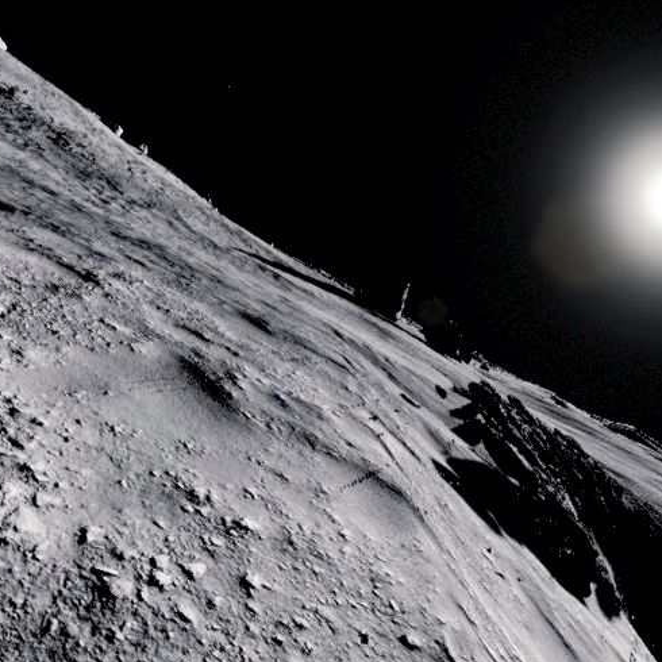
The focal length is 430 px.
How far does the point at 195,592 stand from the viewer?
1.53m

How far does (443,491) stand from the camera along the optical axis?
16.0ft

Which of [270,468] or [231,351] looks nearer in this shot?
[270,468]

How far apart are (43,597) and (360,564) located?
1345 millimetres

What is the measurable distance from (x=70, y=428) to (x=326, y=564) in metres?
1.34

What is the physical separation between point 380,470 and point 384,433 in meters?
1.42

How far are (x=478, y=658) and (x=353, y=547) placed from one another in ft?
2.48

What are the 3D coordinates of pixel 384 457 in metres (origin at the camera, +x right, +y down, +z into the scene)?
(0.49, 1.15, 3.87)

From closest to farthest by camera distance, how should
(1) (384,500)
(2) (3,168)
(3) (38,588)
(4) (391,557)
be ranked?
(3) (38,588)
(4) (391,557)
(1) (384,500)
(2) (3,168)

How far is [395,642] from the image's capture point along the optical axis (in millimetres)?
1728

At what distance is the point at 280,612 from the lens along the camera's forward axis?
5.29ft

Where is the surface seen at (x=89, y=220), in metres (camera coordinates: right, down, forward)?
(-6.05, -2.77, 11.63)

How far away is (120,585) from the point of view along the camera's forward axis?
1432 mm

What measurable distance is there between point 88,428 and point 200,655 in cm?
126

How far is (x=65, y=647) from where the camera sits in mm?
1182

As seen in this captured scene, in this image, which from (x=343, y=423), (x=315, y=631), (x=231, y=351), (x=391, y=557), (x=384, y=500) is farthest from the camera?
(x=231, y=351)

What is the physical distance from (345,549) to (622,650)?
5.90 meters

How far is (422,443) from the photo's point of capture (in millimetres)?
6848

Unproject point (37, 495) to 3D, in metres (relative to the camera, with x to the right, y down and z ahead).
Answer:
(-1.05, 0.59, 1.64)

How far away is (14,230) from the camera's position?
215 inches

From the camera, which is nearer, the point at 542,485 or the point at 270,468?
the point at 270,468

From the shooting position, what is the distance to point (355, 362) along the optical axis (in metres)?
9.29
